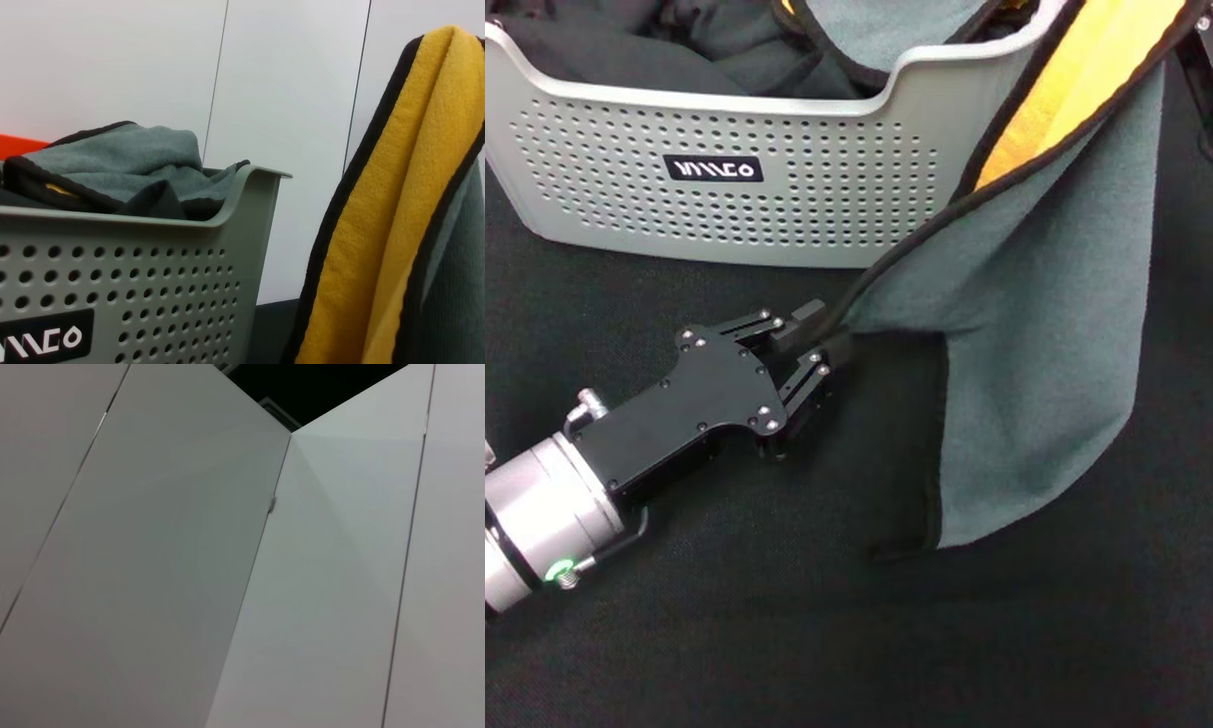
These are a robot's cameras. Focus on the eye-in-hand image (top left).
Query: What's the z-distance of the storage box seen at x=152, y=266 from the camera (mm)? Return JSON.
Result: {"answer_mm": 228}
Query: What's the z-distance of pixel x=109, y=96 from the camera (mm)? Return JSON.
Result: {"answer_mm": 490}
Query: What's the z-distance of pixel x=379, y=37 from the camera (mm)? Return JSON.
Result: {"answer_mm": 897}
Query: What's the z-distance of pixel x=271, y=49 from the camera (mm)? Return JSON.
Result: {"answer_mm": 688}
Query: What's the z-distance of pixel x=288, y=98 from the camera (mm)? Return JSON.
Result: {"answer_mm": 730}
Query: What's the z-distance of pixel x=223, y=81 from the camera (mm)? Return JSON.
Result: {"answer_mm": 617}
